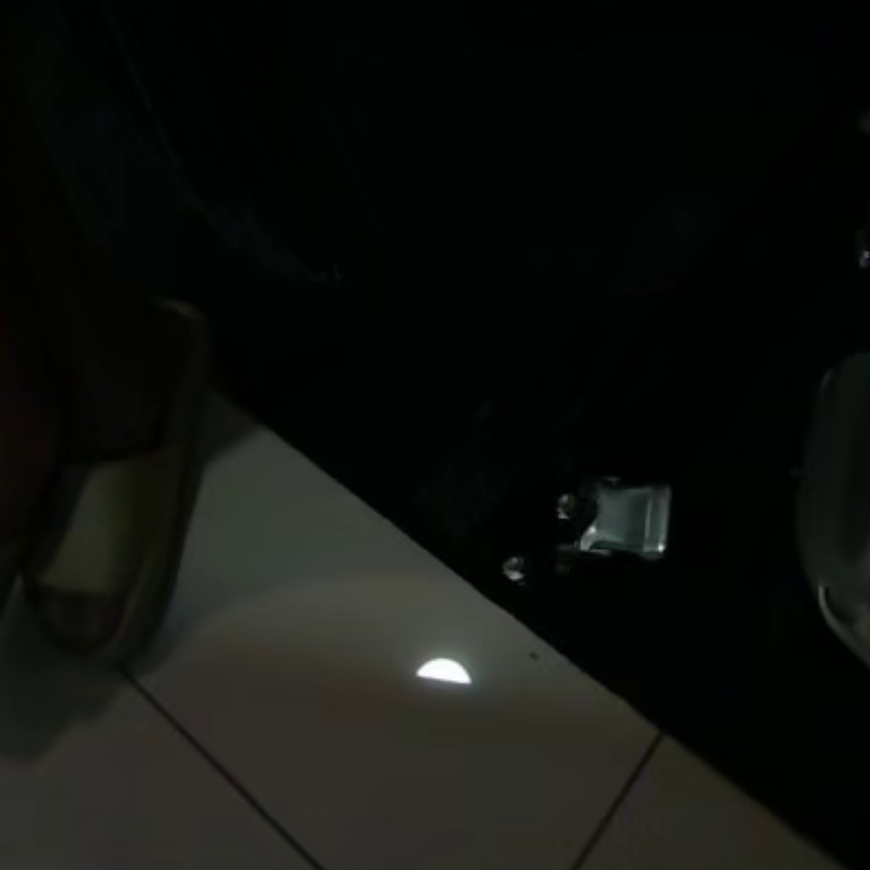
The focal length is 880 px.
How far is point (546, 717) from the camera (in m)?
0.516
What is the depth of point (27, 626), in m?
0.594
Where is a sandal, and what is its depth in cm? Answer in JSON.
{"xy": [101, 586], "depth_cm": 55.9}
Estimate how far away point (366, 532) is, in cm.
57.8
